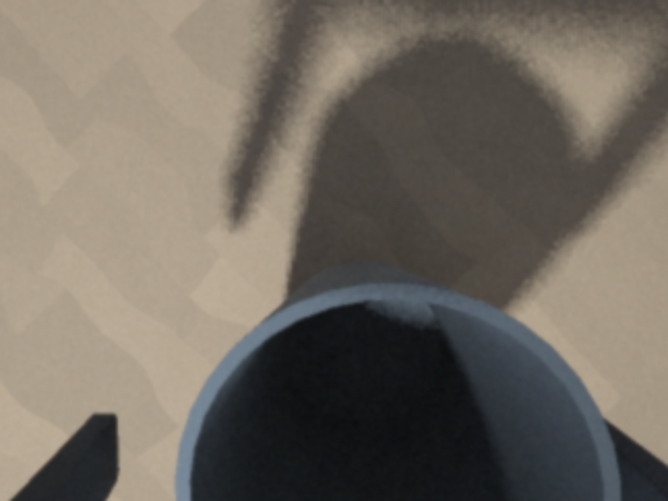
[INFO] pixel (257, 485) or pixel (513, 253) in front: pixel (257, 485)
[INFO] camera depth of the cup at (396, 458) (m): 0.202
[INFO] straight-line distance pixel (416, 450) to the cup at (396, 458) (m): 0.007
[INFO] real distance pixel (580, 263) to pixel (257, 485) (m): 0.129
[INFO] depth of pixel (360, 116) (m): 0.212
[INFO] range pixel (402, 404) to pixel (253, 303) (m): 0.062
[INFO] pixel (253, 303) z distance from camera (m): 0.221
[INFO] Euclidean distance pixel (360, 116) to pixel (513, 253) (m): 0.069
